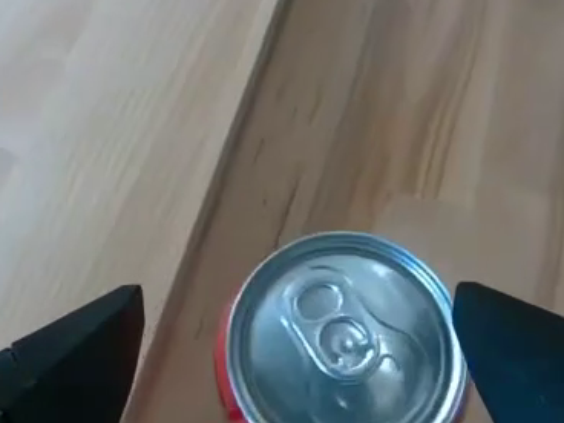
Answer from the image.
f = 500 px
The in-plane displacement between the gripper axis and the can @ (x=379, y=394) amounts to 17 mm to the right and 18 mm down.
